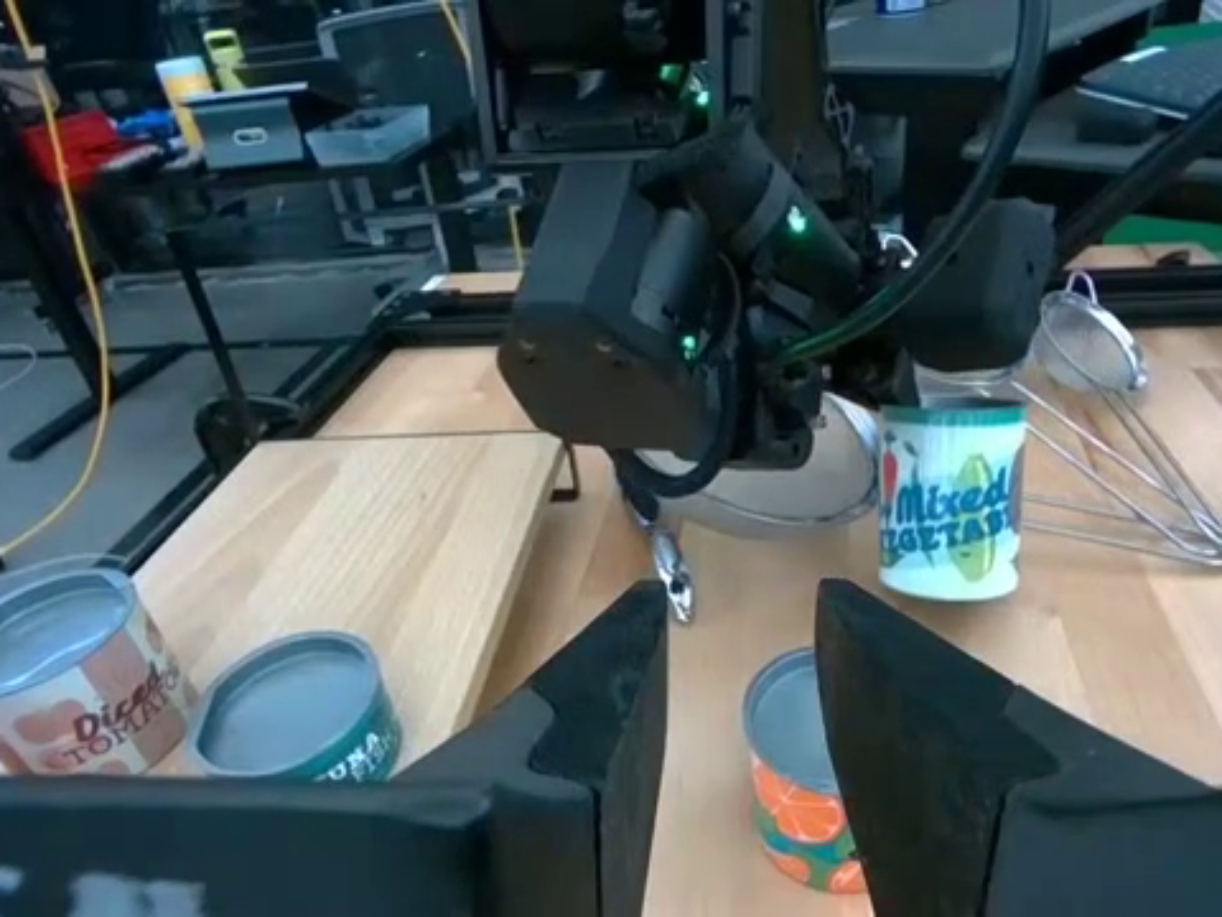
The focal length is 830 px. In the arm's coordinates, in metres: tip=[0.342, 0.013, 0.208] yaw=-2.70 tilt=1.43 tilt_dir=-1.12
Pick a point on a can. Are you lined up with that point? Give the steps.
Can: at (57, 676)
Where the gripper would land if lowered vertically: below the image
Error right in the image: about -0.220 m
Error up in the image: about 0.118 m
Image right, in the arm's axes = (cos(yaw), sin(yaw)) = (cos(-2.70), sin(-2.70)) = (-0.904, -0.427)
Image up, in the arm's axes = (-sin(yaw), cos(yaw)) = (0.427, -0.904)
Move = error right * image right + error up * image up = -0.220 * (-0.904, -0.427) + 0.118 * (0.427, -0.904) = (0.249, -0.013) m
New position = tip + move = (0.342, 0.013) + (0.249, -0.013) = (0.591, 0.000) m
Distance to move = sqrt(0.249^2 + (-0.013)^2) = 0.249 m
Lined up (within 0.02 m)? 0.249 >= 0.02, so no
